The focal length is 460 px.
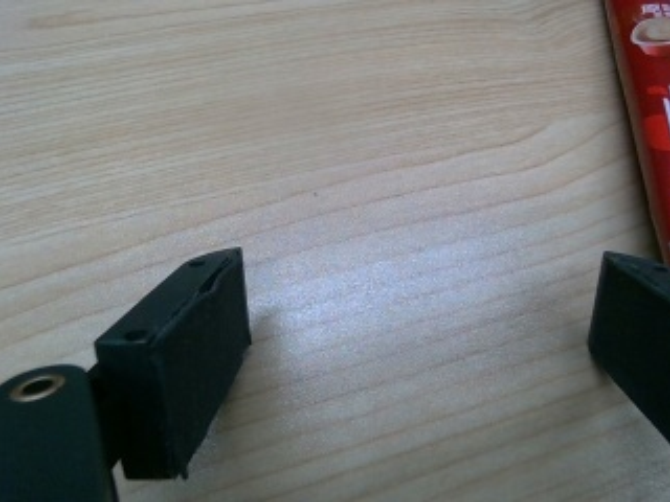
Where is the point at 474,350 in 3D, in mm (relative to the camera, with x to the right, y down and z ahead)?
(32, 23, 101)

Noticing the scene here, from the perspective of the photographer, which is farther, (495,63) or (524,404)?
(495,63)

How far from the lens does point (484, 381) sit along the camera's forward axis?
9.7cm

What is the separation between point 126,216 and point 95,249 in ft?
0.038

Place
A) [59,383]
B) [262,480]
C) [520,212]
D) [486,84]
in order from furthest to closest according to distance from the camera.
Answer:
1. [486,84]
2. [520,212]
3. [262,480]
4. [59,383]

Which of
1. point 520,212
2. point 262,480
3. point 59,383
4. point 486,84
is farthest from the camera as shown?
point 486,84

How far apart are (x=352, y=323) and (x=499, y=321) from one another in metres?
0.034

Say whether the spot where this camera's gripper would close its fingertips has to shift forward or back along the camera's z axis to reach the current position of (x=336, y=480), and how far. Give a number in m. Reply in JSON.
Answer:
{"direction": "back", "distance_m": 0.022}

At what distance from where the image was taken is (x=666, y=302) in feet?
0.212

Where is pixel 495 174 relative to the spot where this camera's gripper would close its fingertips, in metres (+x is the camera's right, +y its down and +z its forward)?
(0.025, -0.029, 0.011)

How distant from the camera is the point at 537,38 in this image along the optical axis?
14.8 centimetres

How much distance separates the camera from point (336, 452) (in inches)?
3.65

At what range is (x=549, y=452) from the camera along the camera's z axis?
0.089 meters

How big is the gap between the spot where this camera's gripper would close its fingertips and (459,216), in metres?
0.022

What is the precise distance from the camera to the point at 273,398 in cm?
9.9

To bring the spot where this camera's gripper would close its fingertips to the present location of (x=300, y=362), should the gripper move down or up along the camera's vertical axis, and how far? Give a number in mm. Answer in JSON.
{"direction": "down", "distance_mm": 17}

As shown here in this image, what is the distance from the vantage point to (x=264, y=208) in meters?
0.123

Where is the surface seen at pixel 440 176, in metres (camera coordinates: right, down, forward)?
(0.029, -0.021, 0.124)

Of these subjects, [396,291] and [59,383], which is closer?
[59,383]

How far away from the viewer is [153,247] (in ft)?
0.394

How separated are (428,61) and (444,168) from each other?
4.4 cm

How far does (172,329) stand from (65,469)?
2.2cm

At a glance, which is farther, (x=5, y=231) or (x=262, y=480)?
(x=5, y=231)

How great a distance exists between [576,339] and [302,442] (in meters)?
0.065

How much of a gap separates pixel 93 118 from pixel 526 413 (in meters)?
0.145

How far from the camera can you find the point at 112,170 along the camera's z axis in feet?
0.437

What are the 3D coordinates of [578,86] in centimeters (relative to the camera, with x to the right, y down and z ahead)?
(7.7, -5.2, 13.7)
